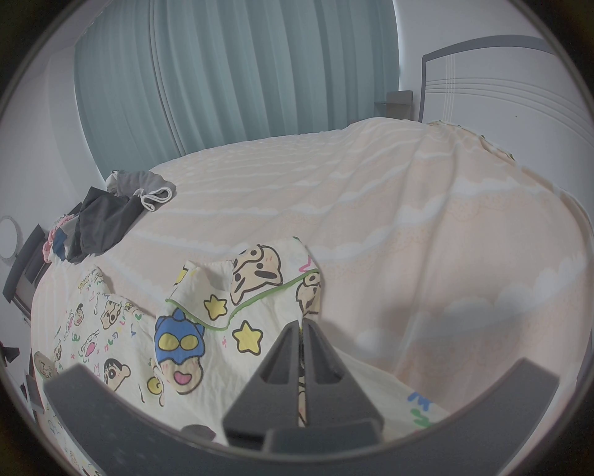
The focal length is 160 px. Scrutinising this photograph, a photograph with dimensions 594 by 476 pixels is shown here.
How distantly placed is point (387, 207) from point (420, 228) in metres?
0.043

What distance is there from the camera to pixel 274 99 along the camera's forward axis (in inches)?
34.75

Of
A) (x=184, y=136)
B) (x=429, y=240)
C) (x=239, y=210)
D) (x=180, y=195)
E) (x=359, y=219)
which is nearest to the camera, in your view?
(x=429, y=240)

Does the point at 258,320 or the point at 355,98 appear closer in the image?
the point at 258,320

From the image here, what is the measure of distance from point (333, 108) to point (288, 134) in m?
0.383

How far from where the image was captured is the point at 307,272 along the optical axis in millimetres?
102

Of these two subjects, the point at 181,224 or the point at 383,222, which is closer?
the point at 383,222

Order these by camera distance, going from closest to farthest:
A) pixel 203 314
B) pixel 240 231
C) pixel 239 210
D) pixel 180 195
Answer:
pixel 203 314 → pixel 240 231 → pixel 239 210 → pixel 180 195

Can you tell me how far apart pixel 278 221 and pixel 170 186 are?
44.1 centimetres

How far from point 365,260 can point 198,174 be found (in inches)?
22.52

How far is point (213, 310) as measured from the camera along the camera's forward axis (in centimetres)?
11.3

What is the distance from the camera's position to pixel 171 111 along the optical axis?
866mm

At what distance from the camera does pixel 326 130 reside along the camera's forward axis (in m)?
1.026

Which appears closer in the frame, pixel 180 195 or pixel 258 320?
pixel 258 320

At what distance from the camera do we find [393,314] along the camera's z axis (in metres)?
0.066

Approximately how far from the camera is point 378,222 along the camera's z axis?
0.122 meters

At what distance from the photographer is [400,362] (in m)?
0.051

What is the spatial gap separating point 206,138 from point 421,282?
4.995 feet

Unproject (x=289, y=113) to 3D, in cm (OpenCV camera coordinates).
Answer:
(-5.1, -86.8, 95.1)

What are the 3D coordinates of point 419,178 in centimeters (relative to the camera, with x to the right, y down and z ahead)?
(10.2, -4.9, 10.8)

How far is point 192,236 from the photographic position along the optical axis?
0.686 feet

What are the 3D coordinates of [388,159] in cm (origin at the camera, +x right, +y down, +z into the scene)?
(11.7, -9.9, 17.4)

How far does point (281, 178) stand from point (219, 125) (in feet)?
3.807
